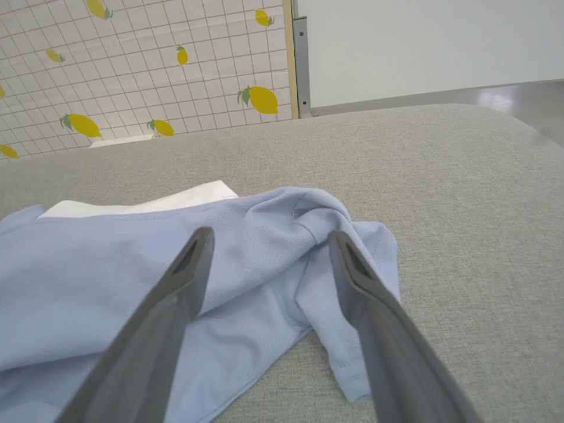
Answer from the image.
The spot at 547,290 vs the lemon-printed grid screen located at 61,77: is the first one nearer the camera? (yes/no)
yes

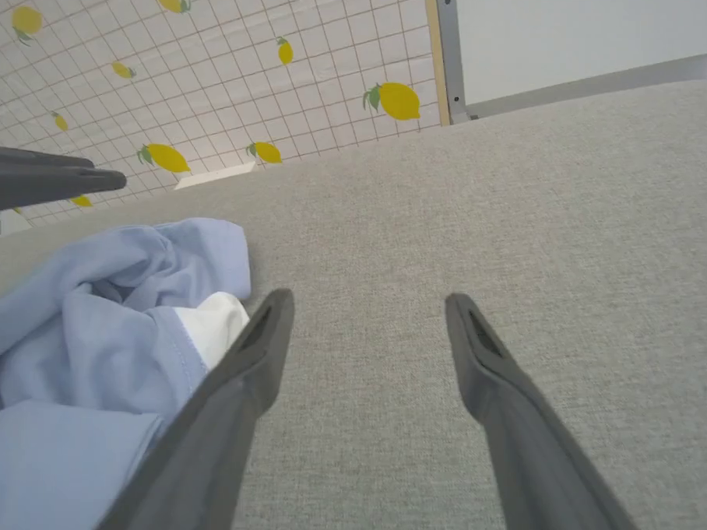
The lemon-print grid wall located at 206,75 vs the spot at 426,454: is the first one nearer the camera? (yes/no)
no

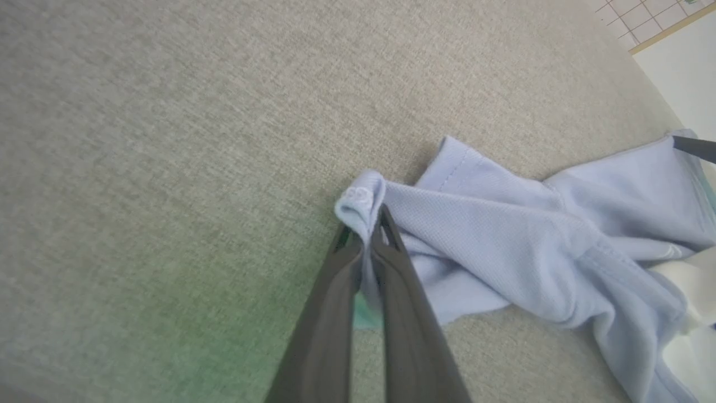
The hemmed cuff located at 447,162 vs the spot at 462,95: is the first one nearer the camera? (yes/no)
yes

